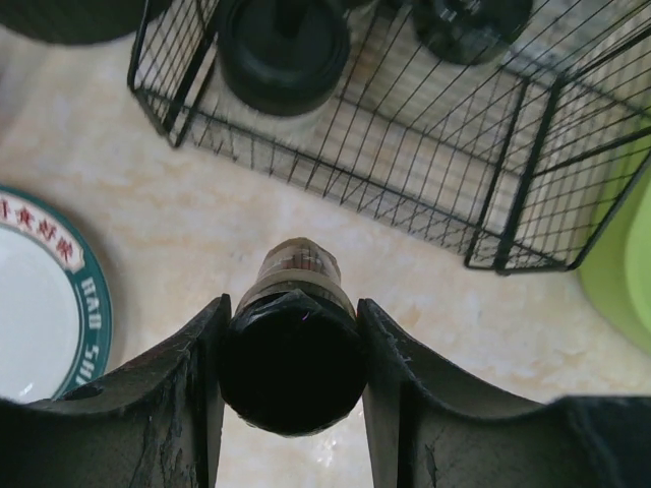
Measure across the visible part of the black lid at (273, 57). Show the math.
Actual size ≈ 5.9 cm
Edge pixels: (218, 57), (347, 57)
Size in pixels = 347 − 218 = 129 px
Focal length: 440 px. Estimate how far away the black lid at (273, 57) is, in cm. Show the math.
Distance from the camera = focal length × actual size ÷ size in pixels = 440 × 5.9 ÷ 129 = 20.1 cm
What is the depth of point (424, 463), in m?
0.069
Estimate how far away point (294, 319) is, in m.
0.115
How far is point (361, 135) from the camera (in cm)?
34.8
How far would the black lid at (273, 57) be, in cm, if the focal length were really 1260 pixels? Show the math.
Distance from the camera = focal length × actual size ÷ size in pixels = 1260 × 5.9 ÷ 129 = 57.6 cm
